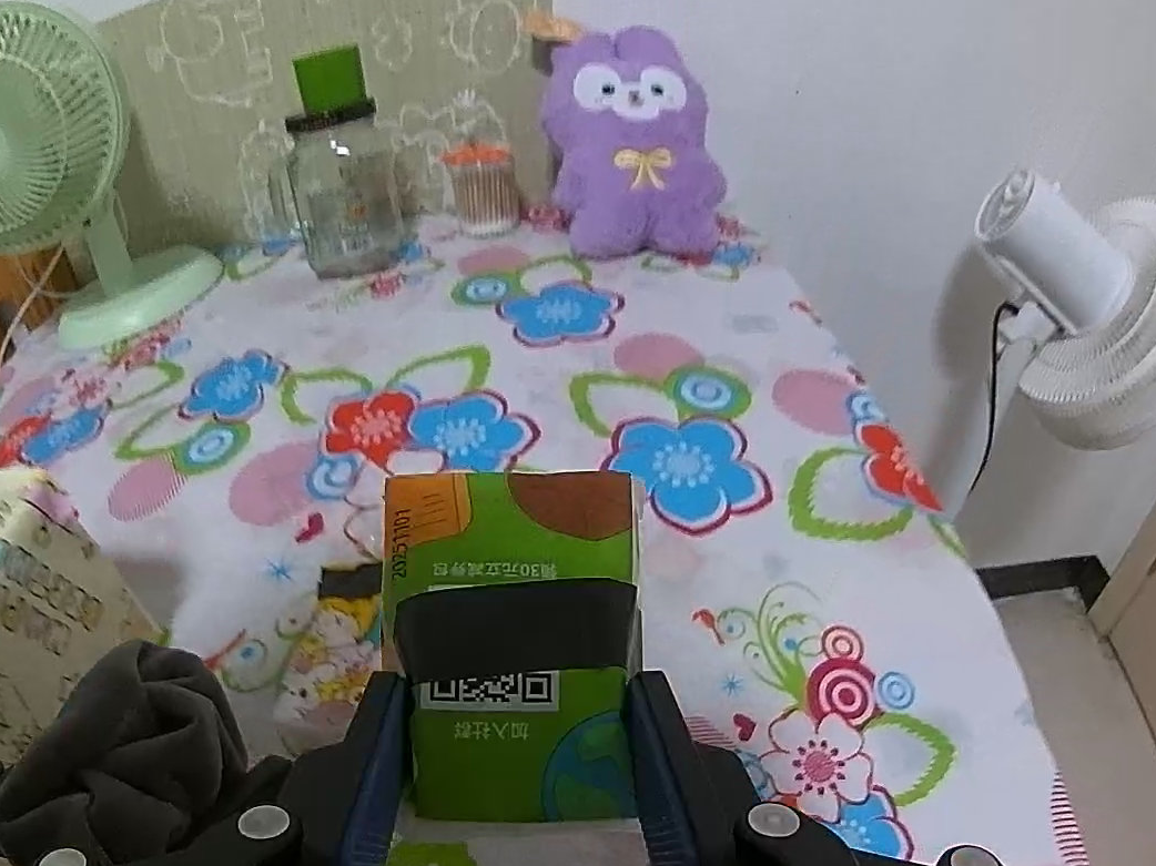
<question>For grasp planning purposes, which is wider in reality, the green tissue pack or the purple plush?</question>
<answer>The purple plush</answer>
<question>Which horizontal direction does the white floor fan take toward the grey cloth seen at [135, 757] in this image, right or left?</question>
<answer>Left</answer>
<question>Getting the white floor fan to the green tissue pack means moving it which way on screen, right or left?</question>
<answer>Left</answer>
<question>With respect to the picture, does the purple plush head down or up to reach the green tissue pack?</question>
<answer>Down</answer>
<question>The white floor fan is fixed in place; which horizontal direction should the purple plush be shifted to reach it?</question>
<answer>Right</answer>
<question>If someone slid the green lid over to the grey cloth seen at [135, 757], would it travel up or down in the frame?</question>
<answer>Down</answer>
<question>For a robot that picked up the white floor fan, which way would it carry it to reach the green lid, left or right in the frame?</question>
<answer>Left</answer>
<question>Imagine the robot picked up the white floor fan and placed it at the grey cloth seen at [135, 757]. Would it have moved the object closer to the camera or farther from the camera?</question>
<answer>Closer</answer>
